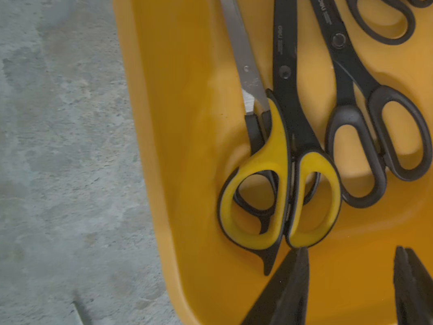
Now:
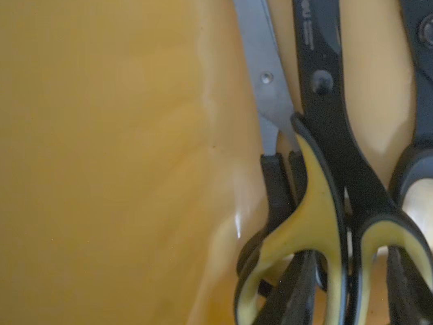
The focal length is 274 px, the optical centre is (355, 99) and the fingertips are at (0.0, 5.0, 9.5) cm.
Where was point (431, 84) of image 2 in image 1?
[340, 69]
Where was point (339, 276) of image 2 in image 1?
[285, 186]
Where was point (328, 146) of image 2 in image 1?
[286, 109]
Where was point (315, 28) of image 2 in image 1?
[284, 43]
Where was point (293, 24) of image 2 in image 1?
[272, 42]
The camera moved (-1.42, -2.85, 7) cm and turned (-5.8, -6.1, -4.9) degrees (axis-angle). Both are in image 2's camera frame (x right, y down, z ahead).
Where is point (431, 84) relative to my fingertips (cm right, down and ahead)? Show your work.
Same point in image 1: (340, 69)
Lens distortion: small
Corrected for the turn = (340, 69) rotated by (5.8, 6.1, 4.9) degrees = (373, 41)
Parallax in x = 373 - 431 = -58 px
Pixels from centre = 373 - 355 = 18 px
Depth = (focal length * move right - pixels from centre * move ahead) / parallax = (274 * (-1.42) - 18 * 7) / (-58) = (-389.08 - 126) / (-58) = -515.08 / (-58) = 8.9 cm
Right of the camera = (x - centre x) * depth / focal length = (431 - 355) * 8.9 / 274 = 2.5 cm
Down from the camera = (y - centre y) * depth / focal length = (84 - 99) * 8.9 / 274 = -0.5 cm
From the fingertips = (right, down, depth) - fingertips = (2.5, -0.5, 8.9) - (0.0, 5.0, 9.5) = (2.5, -5.5, -0.6) cm
Between the fingers? no
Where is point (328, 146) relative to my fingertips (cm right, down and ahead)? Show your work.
Same point in image 1: (286, 109)
Lens distortion: small
Corrected for the turn = (286, 109) rotated by (5.8, 6.1, 4.9) degrees = (317, 77)
Parallax in y = 77 - 146 = -69 px
Pixels from centre = 77 - 99 = -22 px
Depth = (focal length * move down - pixels from centre * move ahead) / parallax = (274 * (-2.85) - (-22) * 7) / (-69) = (-780.9 - (-154)) / (-69) = -626.9 / (-69) = 9.1 cm
Right of the camera = (x - centre x) * depth / focal length = (328 - 355) * 9.1 / 274 = -0.9 cm
Down from the camera = (y - centre y) * depth / focal length = (146 - 99) * 9.1 / 274 = 1.6 cm
From the fingertips = (right, down, depth) - fingertips = (-0.9, 1.6, 9.1) - (0.0, 5.0, 9.5) = (-0.9, -3.4, -0.4) cm
Between the fingers? no
